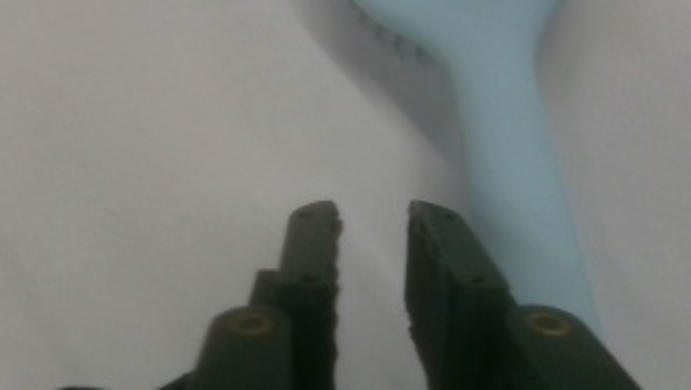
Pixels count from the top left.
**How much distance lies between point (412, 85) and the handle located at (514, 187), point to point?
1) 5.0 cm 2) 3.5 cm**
1

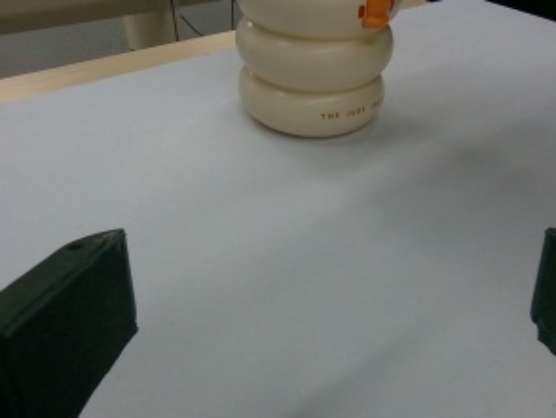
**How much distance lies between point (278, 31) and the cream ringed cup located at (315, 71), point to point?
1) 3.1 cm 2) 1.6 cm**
1

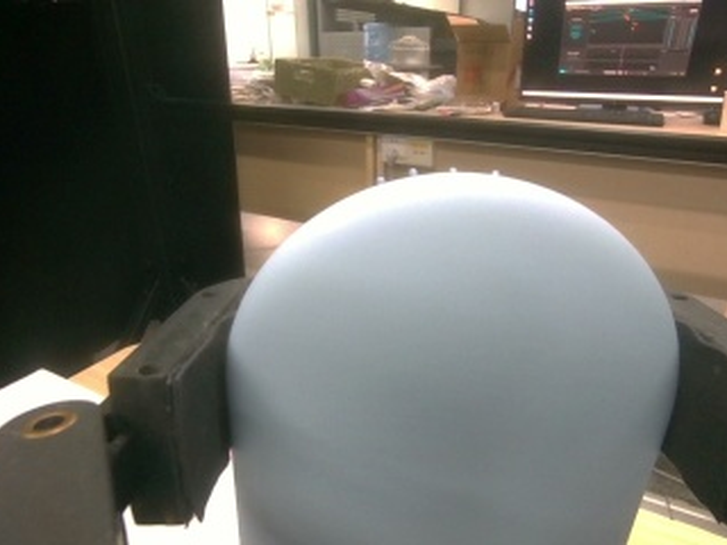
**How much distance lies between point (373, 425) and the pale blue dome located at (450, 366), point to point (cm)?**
1.4 cm

